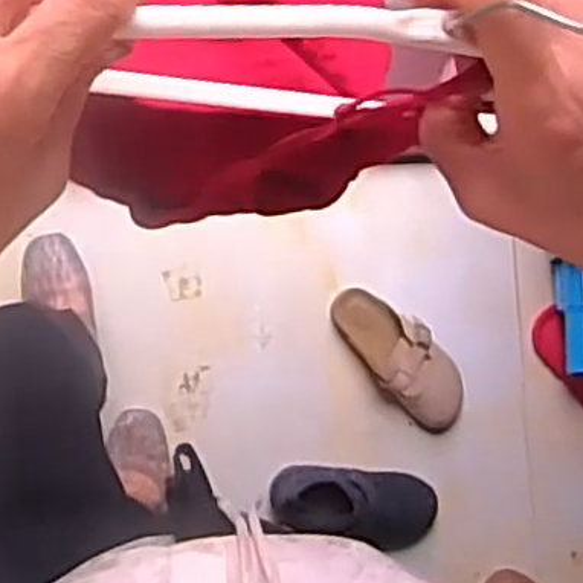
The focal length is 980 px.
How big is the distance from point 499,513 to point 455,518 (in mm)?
67

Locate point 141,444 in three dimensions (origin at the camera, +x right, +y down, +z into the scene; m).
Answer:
(-0.202, 0.206, 1.333)

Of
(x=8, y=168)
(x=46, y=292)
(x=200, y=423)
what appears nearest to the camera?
(x=8, y=168)

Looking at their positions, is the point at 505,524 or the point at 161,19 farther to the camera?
the point at 505,524

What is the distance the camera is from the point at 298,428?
1.388 meters

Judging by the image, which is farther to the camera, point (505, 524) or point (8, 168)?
point (505, 524)

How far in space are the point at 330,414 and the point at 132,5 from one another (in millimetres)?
1122

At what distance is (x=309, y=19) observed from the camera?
12.31 inches

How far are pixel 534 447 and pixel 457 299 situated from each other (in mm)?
250

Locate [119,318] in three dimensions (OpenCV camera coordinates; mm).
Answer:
(-232, 36, 1338)

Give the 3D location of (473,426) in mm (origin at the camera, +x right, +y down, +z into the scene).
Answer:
(262, 193, 1414)

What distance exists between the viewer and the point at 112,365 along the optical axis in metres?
1.331

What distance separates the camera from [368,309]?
135.1cm

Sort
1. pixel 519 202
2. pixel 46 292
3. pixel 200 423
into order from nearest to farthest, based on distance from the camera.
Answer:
pixel 519 202 < pixel 46 292 < pixel 200 423

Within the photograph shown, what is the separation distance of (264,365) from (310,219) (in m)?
0.215

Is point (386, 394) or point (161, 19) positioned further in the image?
point (386, 394)

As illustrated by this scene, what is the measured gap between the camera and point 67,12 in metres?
0.275

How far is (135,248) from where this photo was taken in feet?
4.387

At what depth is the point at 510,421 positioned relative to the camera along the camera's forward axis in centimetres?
141.3

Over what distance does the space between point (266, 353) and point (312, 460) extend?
0.532 feet

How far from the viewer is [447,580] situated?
143.8 cm

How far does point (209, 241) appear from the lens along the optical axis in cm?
136.3

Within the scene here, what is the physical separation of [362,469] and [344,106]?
103.4 centimetres
